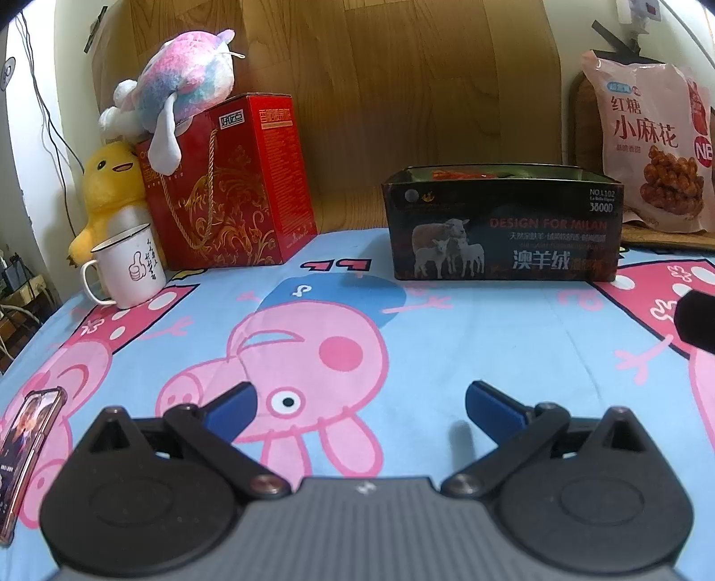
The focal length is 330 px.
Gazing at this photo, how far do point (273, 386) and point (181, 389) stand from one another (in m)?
0.07

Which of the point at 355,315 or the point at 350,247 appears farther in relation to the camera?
the point at 350,247

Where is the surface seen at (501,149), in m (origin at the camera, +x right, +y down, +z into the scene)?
(0.175, -0.203, 0.373)

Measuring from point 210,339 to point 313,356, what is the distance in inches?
3.81

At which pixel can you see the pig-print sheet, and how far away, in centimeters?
(447, 340), 19.9 centimeters

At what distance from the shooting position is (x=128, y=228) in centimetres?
35.5

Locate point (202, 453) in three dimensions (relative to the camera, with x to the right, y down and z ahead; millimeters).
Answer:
(-39, 35, 65)

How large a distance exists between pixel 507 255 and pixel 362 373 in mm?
147

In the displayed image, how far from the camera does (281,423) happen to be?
0.16 meters

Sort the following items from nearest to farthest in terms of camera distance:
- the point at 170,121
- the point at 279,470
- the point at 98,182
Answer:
the point at 279,470
the point at 170,121
the point at 98,182

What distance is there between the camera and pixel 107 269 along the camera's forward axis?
298 millimetres

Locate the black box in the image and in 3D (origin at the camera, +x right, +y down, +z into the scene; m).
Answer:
(505, 233), at (0.105, -0.054, 0.232)

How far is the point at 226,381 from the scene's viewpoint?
0.20 metres

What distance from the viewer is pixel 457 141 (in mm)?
376

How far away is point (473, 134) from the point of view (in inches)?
14.49

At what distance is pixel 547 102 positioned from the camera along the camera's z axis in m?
0.32

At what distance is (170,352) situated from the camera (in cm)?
23.1

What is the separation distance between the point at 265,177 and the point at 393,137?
177mm

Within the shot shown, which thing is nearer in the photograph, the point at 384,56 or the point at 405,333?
the point at 405,333
